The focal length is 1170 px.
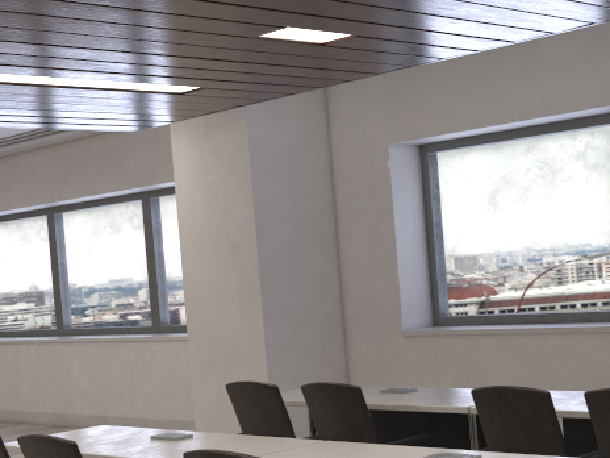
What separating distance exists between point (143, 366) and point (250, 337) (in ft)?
8.88

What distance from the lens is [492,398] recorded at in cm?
463

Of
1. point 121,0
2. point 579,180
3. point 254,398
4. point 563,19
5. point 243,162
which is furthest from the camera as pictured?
point 243,162

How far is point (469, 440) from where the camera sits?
588cm

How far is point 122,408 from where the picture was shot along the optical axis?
37.6ft

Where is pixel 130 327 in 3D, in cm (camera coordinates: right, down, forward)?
(-179, 101, 1193)

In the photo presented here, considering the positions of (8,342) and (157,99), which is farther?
(8,342)

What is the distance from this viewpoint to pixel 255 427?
5705 millimetres

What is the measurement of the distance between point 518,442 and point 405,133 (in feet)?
14.6

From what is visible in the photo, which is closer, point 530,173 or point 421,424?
point 421,424

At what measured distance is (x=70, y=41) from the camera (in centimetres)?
483

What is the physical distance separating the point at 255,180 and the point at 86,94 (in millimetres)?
2682

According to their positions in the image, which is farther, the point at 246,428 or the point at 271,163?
the point at 271,163

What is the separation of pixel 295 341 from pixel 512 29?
4066 mm

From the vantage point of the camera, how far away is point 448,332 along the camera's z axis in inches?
335

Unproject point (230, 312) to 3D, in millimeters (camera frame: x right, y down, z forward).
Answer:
(-570, 642, 8920)

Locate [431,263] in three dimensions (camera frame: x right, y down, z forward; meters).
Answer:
(0.99, 0.27, 9.11)

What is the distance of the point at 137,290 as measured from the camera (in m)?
11.9

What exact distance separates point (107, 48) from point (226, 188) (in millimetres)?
3917

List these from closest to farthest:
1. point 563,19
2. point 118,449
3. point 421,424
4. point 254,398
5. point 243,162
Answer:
point 118,449
point 563,19
point 254,398
point 421,424
point 243,162

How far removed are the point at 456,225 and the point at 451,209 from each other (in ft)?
0.43

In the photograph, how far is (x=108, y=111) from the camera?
6863 millimetres

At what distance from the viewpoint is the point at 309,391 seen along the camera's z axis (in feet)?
17.6
